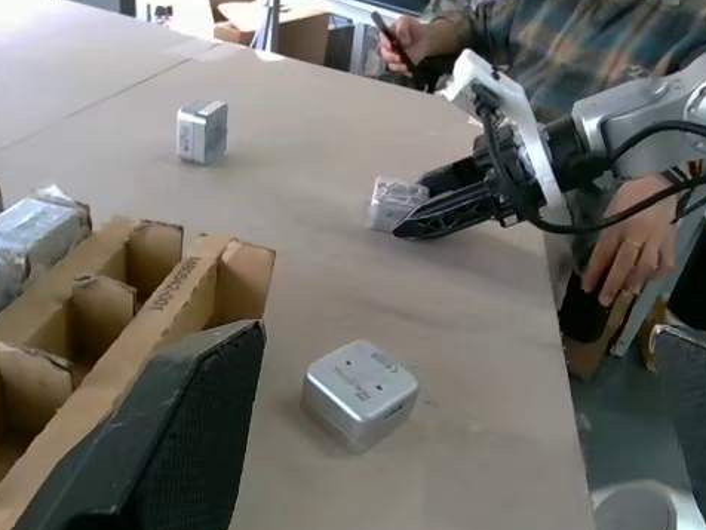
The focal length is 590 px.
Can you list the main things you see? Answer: Silvery blocks, cardboard dividers, robot arm, person, table
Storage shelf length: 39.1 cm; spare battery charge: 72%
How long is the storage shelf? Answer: 39.1 cm
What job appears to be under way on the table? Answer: Picking up small box-shaped items
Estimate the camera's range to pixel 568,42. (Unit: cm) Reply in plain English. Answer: About 97.2 cm from the camera.
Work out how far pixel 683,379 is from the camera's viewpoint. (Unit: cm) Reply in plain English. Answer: Around 8.8 cm.
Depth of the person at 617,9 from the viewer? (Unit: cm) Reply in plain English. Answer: It's 90.8 cm away.
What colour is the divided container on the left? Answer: The divided container is brown.
